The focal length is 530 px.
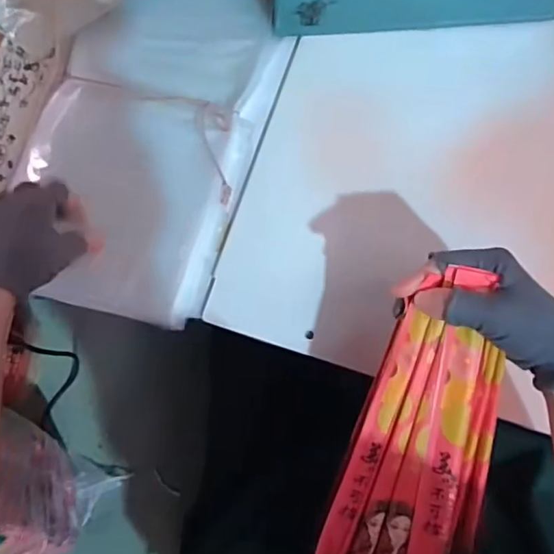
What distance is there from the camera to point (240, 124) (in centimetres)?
53.7

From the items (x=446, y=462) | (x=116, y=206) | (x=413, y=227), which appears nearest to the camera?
(x=446, y=462)

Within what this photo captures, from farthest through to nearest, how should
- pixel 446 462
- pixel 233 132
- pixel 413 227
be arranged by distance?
pixel 233 132
pixel 413 227
pixel 446 462

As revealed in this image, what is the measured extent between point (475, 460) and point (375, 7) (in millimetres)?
434

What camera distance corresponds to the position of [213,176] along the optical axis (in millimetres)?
517

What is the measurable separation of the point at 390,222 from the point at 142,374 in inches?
25.03

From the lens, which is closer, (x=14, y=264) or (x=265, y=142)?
(x=14, y=264)

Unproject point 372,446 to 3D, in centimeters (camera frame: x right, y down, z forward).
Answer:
(7.1, 12.3, 39.5)

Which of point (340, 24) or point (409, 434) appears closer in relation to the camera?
point (409, 434)

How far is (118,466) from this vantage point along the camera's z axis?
934 millimetres

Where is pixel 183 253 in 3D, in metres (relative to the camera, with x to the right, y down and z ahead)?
(-0.091, -0.024, 0.512)

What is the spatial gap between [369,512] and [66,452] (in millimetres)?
696

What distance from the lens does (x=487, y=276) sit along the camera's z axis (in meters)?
0.368

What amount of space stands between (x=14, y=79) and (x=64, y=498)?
2.155 feet

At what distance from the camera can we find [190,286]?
50.6 centimetres

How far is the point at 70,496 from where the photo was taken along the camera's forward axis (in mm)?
885

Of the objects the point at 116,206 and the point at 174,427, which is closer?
the point at 116,206

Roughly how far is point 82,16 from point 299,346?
37.9 centimetres

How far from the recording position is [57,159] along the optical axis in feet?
1.811

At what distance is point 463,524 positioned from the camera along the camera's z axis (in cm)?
42.5

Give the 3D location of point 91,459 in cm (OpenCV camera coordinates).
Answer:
(-31.8, 31.0, 93.4)

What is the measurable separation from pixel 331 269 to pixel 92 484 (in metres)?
0.667

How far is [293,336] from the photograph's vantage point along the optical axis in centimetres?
50.0
